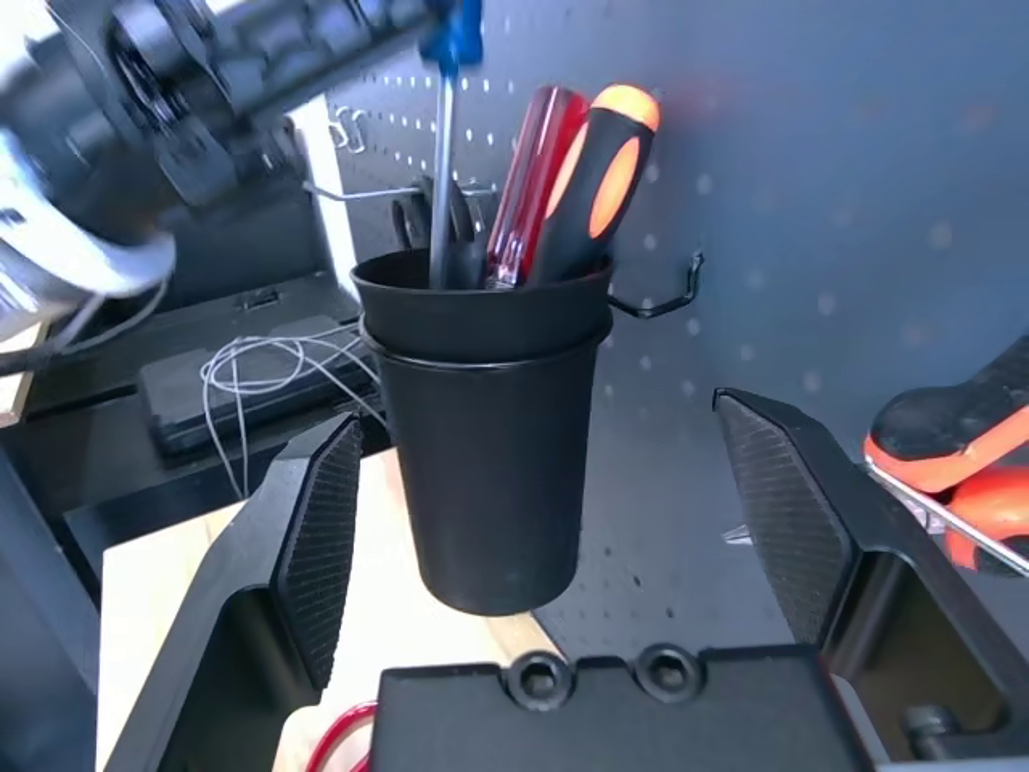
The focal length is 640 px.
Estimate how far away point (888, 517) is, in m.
0.084
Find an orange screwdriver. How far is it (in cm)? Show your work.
Pixel: (602, 169)
Edge pixels: (558, 174), (627, 205)
Size in pixels = √((627 - 558)² + (205 - 174)²) = 76 px
Actual size ≈ 2.5 cm
Distance = focal length · actual size / size in pixels = 640 · 2.5 / 76 = 21.1 cm
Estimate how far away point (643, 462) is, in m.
0.283
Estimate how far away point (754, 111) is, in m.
0.184
